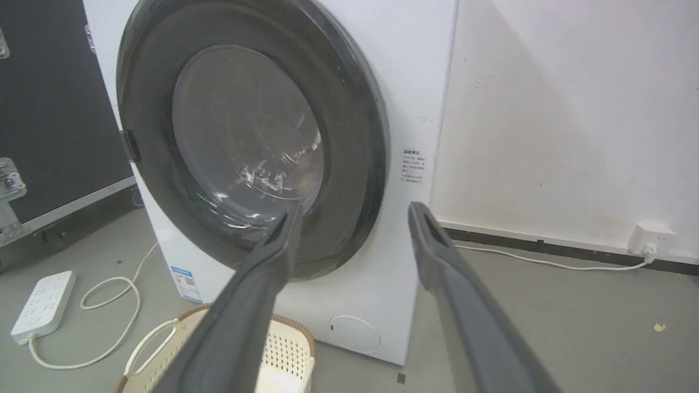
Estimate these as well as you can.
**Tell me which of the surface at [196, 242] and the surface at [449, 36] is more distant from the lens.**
the surface at [196, 242]

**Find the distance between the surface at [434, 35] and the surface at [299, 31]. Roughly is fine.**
around 6 in

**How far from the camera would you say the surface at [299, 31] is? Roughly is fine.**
around 12 in

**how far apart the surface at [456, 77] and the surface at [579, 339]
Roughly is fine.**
around 29 in

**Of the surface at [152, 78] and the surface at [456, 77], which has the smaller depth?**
the surface at [152, 78]

